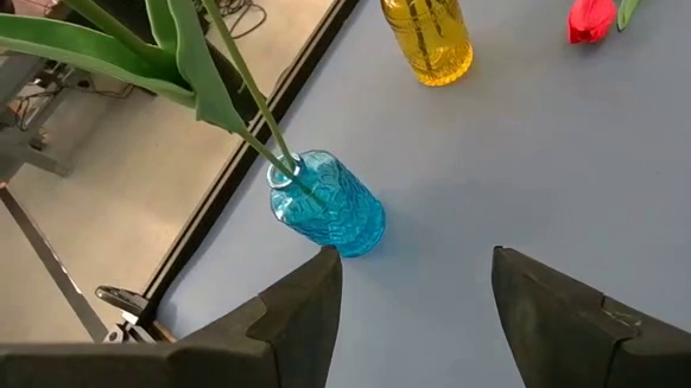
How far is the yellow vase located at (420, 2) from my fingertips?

0.265 metres.

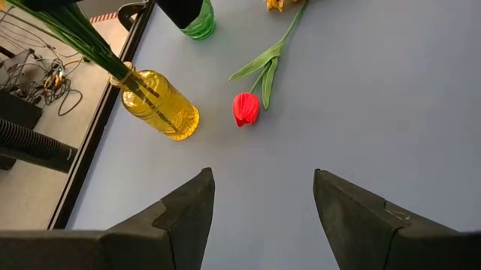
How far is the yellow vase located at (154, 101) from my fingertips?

0.234 metres.

